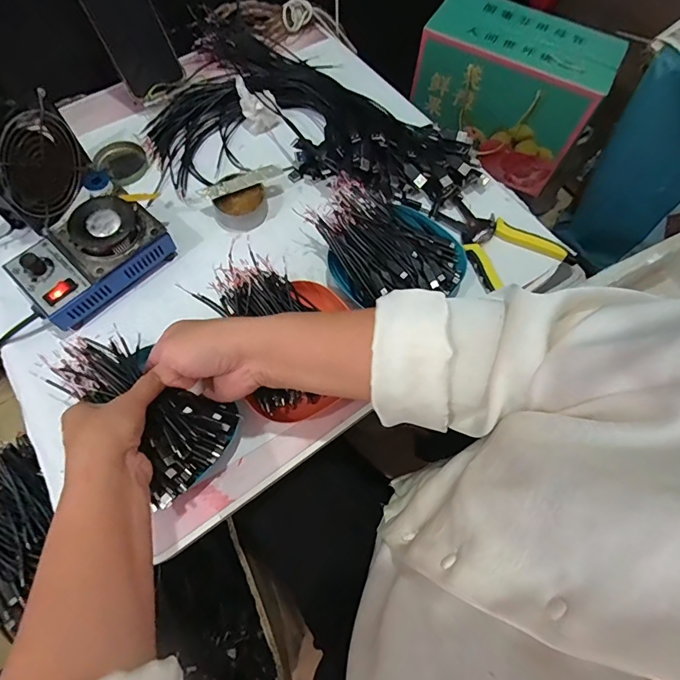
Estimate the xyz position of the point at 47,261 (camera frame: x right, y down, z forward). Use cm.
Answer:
(-30.8, -8.3, 45.7)

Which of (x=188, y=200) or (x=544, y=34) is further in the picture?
(x=544, y=34)

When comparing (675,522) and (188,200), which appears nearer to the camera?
(675,522)

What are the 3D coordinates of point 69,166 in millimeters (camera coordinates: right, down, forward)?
(-319, -205, 512)

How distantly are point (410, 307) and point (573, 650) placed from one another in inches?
8.58

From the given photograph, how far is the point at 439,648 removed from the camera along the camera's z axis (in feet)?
0.723

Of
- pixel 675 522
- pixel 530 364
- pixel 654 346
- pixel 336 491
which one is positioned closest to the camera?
pixel 675 522

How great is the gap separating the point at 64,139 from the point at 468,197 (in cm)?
48.7

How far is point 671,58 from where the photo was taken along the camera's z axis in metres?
0.650

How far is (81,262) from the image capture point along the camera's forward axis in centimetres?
45.8

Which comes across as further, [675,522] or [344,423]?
[344,423]

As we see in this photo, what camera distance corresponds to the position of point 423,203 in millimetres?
544

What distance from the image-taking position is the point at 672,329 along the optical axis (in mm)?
235

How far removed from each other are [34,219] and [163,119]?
0.206 metres

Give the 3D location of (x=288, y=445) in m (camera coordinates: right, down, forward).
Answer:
(-0.052, 0.105, 0.430)

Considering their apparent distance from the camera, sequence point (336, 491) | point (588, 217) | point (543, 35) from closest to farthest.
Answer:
point (336, 491), point (543, 35), point (588, 217)

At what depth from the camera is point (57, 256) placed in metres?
0.461

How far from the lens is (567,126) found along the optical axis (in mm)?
770

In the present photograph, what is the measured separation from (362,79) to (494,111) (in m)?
0.314

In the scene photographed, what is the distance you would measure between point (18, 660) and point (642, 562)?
303 millimetres

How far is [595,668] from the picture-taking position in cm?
17.9

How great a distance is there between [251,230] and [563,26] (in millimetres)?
694

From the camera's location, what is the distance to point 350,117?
56.9 centimetres
